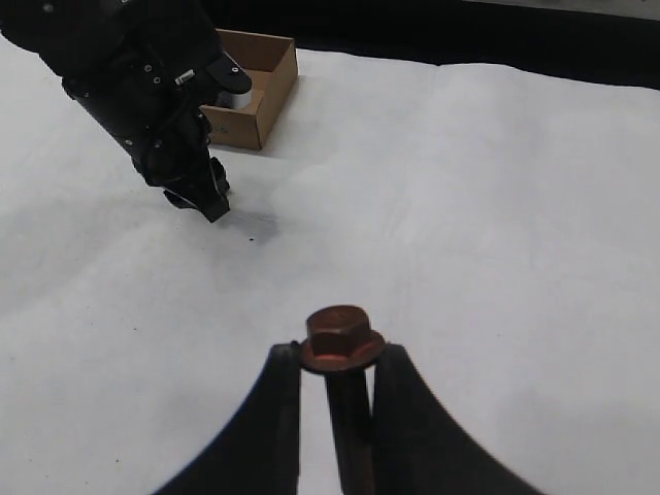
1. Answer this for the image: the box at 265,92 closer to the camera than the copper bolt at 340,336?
No
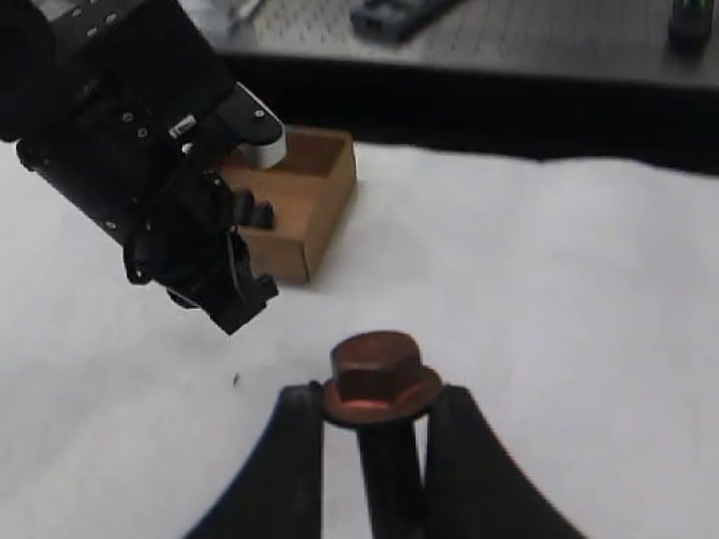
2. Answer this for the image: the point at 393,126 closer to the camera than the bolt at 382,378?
No
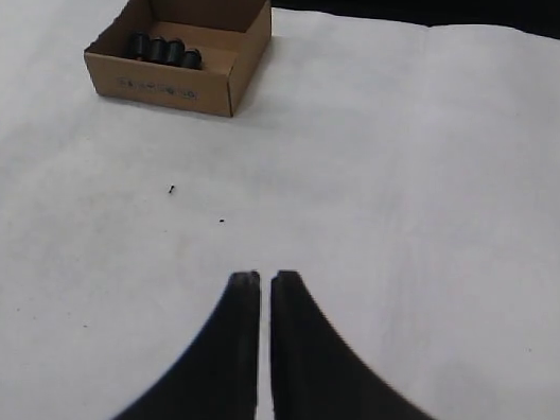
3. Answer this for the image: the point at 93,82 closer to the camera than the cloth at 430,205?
No
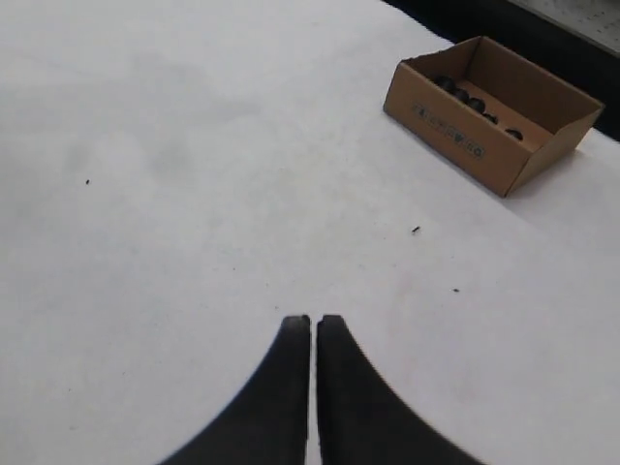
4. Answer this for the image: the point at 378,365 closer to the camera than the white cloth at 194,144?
Yes
